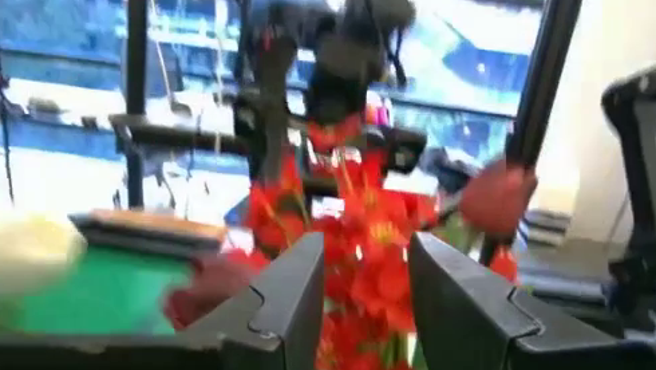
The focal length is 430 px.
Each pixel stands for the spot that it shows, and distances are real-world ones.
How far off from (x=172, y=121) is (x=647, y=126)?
0.985 meters

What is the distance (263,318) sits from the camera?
0.065 metres

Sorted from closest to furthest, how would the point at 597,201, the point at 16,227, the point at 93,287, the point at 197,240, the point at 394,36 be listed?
1. the point at 16,227
2. the point at 394,36
3. the point at 93,287
4. the point at 197,240
5. the point at 597,201

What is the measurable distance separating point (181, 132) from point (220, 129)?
0.309 ft

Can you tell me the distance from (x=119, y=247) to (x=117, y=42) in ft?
9.522

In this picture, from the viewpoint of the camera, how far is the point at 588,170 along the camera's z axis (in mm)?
2637

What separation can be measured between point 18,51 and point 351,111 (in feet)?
12.297

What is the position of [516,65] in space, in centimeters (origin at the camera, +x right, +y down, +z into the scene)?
(132.1, -84.2, 302.1)

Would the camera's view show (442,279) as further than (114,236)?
No

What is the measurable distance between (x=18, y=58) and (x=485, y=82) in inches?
135.37

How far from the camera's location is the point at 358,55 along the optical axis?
385 millimetres

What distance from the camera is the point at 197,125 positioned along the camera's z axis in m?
1.081

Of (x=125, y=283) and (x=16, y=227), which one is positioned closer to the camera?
(x=16, y=227)

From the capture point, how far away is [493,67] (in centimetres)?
303.9

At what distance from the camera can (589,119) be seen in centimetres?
248.1

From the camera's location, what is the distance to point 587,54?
92.16 inches

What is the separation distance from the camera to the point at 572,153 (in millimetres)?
2599

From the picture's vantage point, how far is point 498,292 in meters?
0.073

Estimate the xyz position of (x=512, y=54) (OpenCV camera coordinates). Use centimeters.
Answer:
(128.3, -91.1, 299.9)

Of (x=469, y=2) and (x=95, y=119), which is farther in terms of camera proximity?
(x=469, y=2)

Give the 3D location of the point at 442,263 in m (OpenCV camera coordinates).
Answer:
(0.022, 0.015, 0.084)

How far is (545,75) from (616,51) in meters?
2.218

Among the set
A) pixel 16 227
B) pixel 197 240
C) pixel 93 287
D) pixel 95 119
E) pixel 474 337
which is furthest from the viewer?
pixel 95 119
